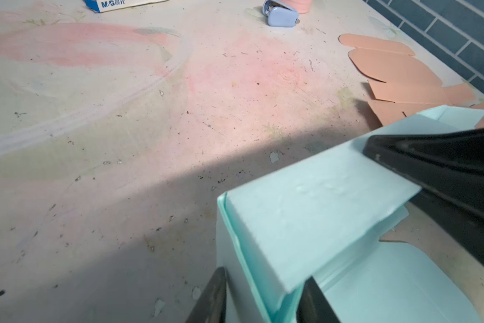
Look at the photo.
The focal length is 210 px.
Which way is the paper box at (x=308, y=208) from the hand, and how far along each of the hand's axes?
right: 19mm; up: 35mm; forward: 0mm

